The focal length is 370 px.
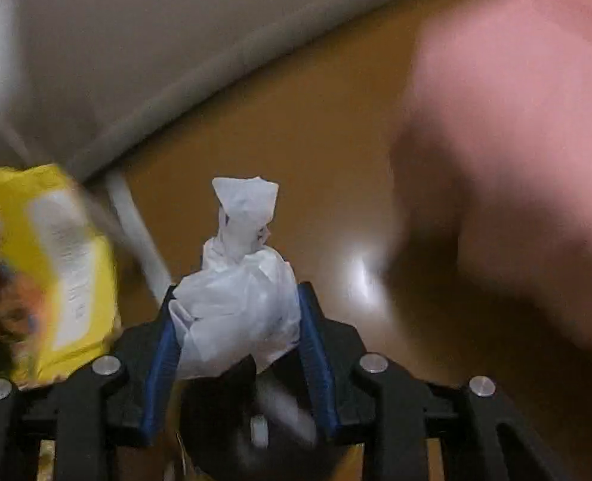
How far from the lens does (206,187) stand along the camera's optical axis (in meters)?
0.87

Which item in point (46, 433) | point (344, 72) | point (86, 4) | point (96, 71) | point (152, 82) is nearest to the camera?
point (46, 433)

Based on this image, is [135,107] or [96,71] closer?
[96,71]

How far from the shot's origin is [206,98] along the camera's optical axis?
3.134 feet

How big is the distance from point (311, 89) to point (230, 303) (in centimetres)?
92.4

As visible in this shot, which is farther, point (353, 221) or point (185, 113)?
point (185, 113)

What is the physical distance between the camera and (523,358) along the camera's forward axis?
51.6 centimetres

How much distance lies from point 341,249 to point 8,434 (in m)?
0.72

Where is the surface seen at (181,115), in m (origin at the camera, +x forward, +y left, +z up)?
(0.957, 0.318, 0.354)

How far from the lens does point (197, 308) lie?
0.12 meters

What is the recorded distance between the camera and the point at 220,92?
38.31 inches

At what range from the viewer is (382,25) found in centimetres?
100.9

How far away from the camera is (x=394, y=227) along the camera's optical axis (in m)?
0.74

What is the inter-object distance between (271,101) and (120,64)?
0.41 meters

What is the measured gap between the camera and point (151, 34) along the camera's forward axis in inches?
27.63

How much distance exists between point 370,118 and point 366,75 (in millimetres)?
161

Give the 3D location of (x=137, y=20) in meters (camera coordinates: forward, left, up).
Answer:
(0.652, 0.338, 0.490)

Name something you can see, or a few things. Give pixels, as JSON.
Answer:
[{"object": "crumpled white tissue wad", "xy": [239, 293]}, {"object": "yellow box", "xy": [17, 268]}]
